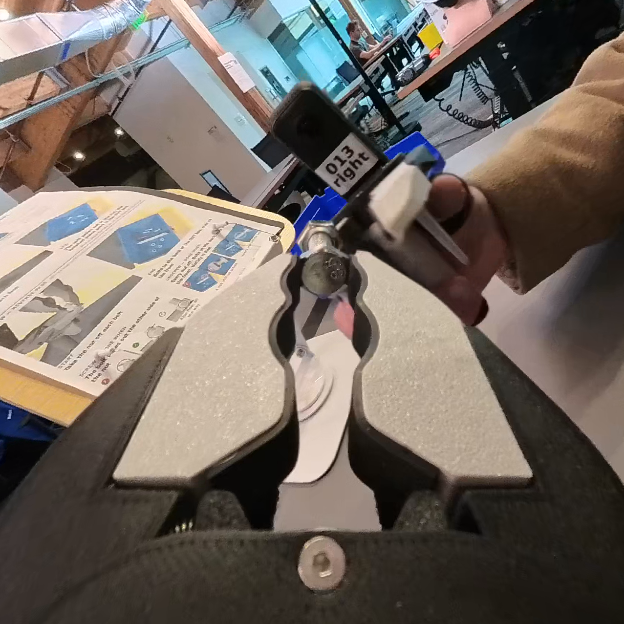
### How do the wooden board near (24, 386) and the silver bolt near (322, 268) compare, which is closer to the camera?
silver bolt

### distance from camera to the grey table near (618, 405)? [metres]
0.257

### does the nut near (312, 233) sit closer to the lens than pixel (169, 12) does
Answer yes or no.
yes

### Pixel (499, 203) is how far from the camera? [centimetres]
30.0

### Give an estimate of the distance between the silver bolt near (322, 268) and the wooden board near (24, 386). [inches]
14.0

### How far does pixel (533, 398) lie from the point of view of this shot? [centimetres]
7.5

